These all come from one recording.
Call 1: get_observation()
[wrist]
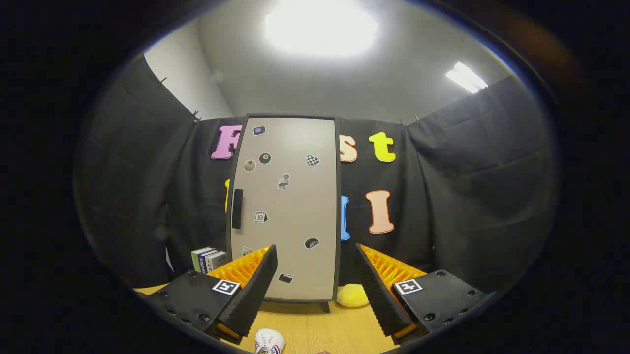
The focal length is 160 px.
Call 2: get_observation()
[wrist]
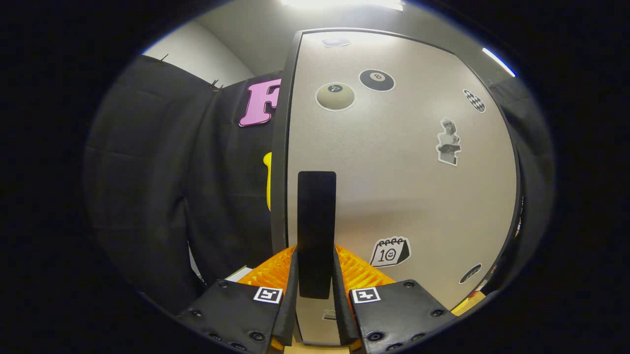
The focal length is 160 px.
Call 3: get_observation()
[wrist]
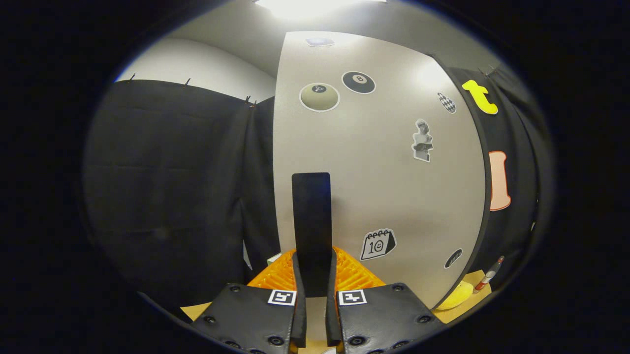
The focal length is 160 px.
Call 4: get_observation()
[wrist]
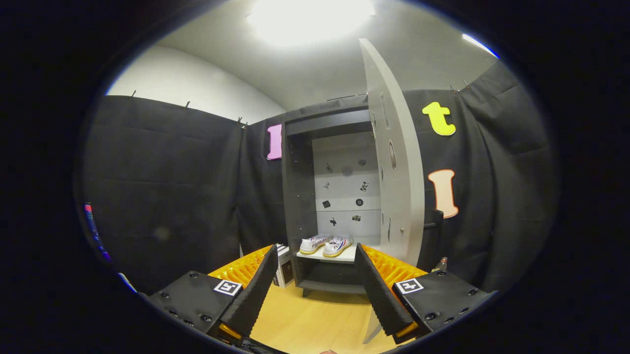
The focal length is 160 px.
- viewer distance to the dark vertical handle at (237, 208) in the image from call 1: 44.5cm
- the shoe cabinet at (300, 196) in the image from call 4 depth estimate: 65.7cm
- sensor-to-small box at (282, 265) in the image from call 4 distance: 64.9cm
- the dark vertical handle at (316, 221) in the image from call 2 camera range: 11.9cm
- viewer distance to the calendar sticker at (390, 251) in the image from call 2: 13.7cm
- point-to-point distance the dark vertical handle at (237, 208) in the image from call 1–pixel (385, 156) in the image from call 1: 95.2cm
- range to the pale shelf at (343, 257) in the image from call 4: 50.5cm
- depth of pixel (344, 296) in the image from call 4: 54.2cm
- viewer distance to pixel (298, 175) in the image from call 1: 50.8cm
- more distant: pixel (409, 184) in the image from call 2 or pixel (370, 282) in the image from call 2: Pixel (409, 184) in the image from call 2
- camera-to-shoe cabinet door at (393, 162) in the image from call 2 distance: 13.8cm
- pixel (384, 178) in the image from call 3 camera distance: 15.6cm
